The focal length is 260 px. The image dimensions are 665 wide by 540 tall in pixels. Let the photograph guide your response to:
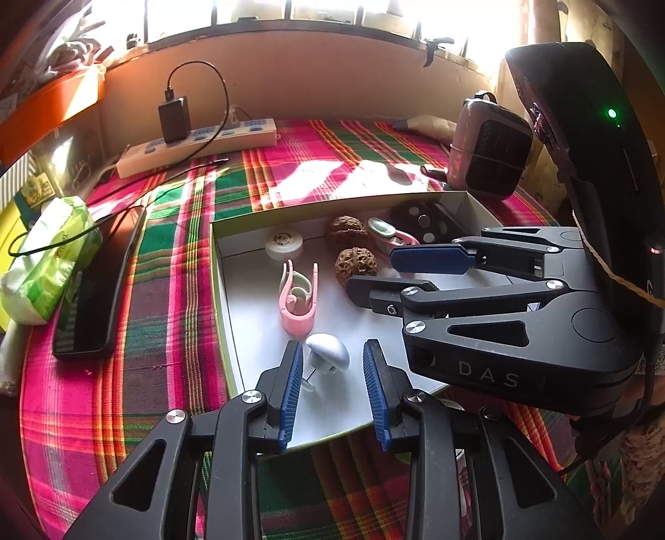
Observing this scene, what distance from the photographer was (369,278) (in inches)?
5.26

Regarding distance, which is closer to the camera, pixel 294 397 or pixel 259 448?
pixel 259 448

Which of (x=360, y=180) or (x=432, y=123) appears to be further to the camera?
(x=432, y=123)

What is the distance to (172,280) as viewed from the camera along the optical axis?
0.17 metres

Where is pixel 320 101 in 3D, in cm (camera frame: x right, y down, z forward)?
(-2.4, -36.5, 42.4)

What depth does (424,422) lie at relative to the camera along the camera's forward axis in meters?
0.07

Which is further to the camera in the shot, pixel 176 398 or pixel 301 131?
pixel 301 131

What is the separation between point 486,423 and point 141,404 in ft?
0.57

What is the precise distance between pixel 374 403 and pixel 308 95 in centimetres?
52.9

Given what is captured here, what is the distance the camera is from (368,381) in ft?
0.33

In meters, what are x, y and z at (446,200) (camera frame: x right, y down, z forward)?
(0.113, -0.081, 0.227)

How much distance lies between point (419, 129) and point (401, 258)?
407 mm

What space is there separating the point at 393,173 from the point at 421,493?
1.062 ft

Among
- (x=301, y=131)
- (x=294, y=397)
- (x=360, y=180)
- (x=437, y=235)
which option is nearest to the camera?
(x=294, y=397)

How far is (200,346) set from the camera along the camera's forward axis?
139mm

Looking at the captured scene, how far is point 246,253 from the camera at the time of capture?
0.613ft

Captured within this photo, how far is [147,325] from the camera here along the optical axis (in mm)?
142

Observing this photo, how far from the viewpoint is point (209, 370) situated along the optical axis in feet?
0.43

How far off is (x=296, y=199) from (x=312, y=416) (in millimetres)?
192

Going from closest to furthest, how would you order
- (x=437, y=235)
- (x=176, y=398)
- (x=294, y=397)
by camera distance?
(x=294, y=397)
(x=176, y=398)
(x=437, y=235)

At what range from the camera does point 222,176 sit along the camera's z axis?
0.864 feet

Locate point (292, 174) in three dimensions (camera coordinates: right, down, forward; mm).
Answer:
(-45, -123, 270)

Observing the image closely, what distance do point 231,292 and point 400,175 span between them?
252mm
